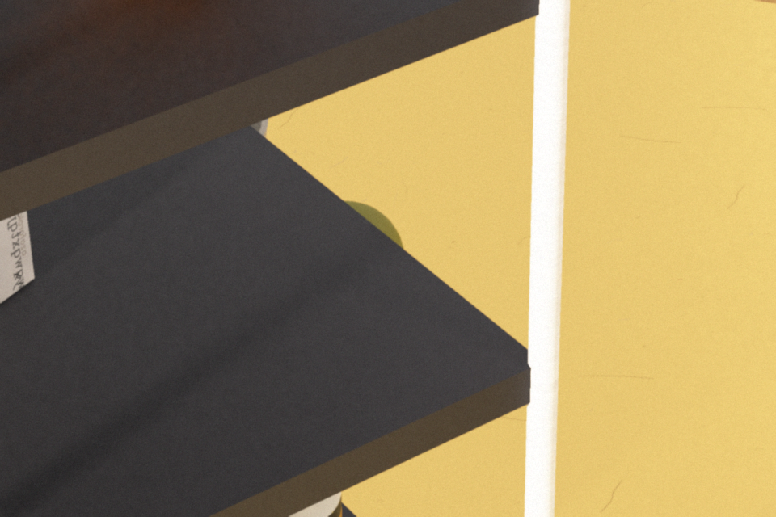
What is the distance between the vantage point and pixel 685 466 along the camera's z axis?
45.89 inches

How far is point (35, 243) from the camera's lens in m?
1.002

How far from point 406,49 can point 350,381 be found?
0.156 m

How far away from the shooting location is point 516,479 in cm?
116.0

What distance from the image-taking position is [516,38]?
1471mm

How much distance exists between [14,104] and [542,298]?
0.224 meters

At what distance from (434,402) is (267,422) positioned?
2.35 inches

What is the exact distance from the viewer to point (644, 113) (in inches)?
55.30

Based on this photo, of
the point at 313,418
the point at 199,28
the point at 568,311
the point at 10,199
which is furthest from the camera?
the point at 568,311

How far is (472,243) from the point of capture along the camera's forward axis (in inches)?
51.50

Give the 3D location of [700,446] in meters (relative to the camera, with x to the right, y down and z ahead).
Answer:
(0.142, 0.085, 1.177)

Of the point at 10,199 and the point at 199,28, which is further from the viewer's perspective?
the point at 199,28

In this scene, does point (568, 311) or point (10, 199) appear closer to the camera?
point (10, 199)

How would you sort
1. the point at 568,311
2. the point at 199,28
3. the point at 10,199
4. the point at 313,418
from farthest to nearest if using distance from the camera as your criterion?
1. the point at 568,311
2. the point at 313,418
3. the point at 199,28
4. the point at 10,199

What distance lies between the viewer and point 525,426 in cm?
119.0

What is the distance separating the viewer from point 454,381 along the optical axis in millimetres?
929

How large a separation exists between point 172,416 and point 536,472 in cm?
14.1

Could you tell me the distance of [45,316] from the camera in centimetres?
96.4

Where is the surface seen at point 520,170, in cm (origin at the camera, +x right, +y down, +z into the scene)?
(7.0, -4.6, 136.1)

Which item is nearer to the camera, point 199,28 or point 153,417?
point 199,28

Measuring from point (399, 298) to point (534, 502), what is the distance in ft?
0.300

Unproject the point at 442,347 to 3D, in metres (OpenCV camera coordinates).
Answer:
(0.020, 0.033, 0.945)

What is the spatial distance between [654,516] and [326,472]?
0.922 feet
